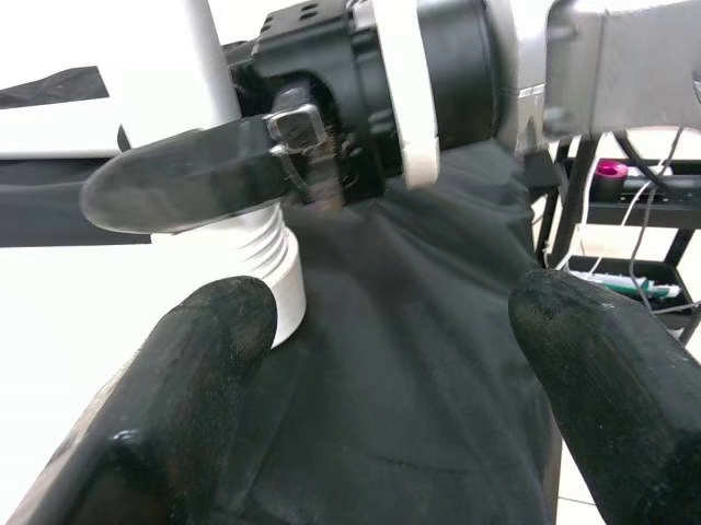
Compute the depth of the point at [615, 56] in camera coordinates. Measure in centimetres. Around 10.5 cm.
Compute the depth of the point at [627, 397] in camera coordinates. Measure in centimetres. Around 6.2 cm.
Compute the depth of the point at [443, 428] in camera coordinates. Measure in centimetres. Around 15.0 cm.
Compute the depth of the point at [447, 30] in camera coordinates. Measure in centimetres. Around 11.0 cm.
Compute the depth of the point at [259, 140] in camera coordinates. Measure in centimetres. Around 11.1 cm.
